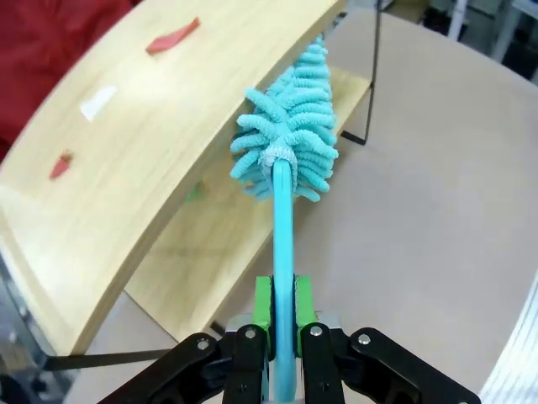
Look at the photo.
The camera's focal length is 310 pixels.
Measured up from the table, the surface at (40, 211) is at 34.2 centimetres.
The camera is 46.9 centimetres above the table.
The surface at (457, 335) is 0.0 centimetres above the table.
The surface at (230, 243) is 16.0 centimetres above the table.
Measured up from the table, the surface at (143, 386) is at 38.5 centimetres.
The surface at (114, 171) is 34.2 centimetres above the table.
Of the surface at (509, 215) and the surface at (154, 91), the surface at (509, 215) is lower.
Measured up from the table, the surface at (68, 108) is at 34.1 centimetres.
